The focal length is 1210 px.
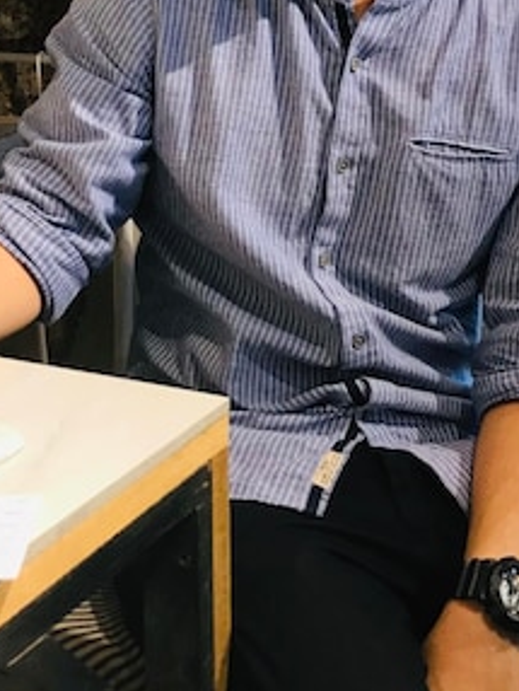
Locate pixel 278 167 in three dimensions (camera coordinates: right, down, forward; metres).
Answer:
(0.02, -0.17, 1.16)

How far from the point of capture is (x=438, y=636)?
1047 mm

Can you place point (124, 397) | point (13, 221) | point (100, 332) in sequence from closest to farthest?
1. point (124, 397)
2. point (13, 221)
3. point (100, 332)

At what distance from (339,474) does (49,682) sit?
1.27 feet

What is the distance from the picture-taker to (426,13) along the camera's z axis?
1191 mm

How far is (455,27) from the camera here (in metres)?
1.19

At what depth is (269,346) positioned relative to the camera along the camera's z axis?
1.16 metres

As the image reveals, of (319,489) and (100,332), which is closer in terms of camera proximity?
(319,489)

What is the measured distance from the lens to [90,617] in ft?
3.63

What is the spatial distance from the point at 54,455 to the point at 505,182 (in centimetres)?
60

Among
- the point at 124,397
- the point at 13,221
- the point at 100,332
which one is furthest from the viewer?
the point at 100,332

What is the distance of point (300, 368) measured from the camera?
1173mm

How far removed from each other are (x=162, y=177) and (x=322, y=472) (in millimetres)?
326

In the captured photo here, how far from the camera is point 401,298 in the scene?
1.19 metres

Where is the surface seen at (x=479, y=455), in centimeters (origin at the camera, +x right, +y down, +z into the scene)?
(21, 10, 116)

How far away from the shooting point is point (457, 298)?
4.05ft

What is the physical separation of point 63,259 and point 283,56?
30 cm

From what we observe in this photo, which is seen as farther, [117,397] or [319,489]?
[319,489]

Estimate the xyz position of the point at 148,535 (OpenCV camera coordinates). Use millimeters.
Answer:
(-72, 122, 803)

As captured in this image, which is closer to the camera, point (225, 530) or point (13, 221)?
point (225, 530)

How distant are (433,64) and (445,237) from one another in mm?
172

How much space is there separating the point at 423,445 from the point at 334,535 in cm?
15

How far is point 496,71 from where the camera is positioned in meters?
1.18
